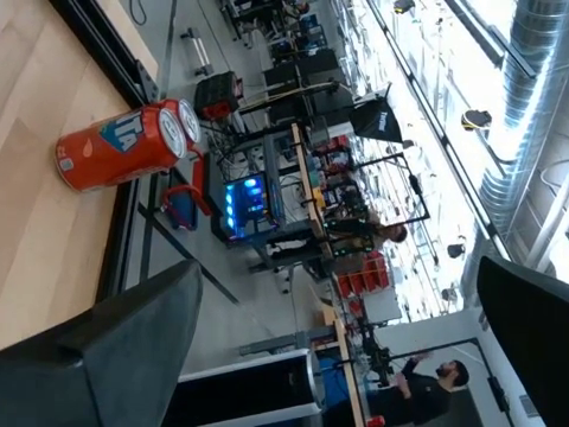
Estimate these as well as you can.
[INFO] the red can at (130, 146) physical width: 7 cm
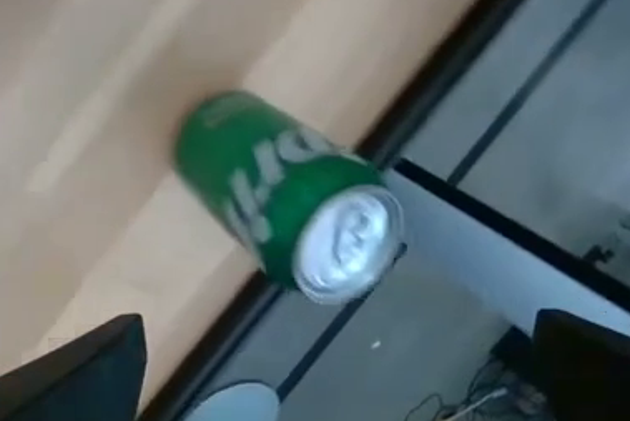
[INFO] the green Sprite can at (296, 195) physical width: 6 cm
